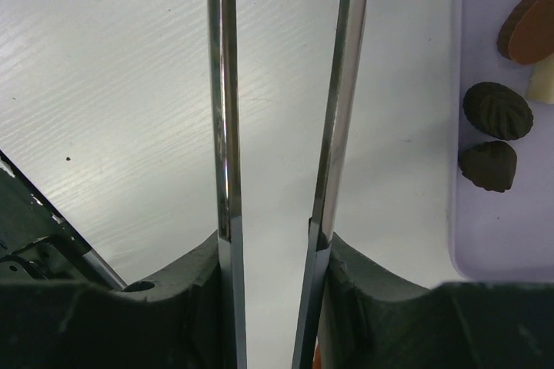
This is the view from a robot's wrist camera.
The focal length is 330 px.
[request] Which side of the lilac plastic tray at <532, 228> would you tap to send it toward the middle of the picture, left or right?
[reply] right
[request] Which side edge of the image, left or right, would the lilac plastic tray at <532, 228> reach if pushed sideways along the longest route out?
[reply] left
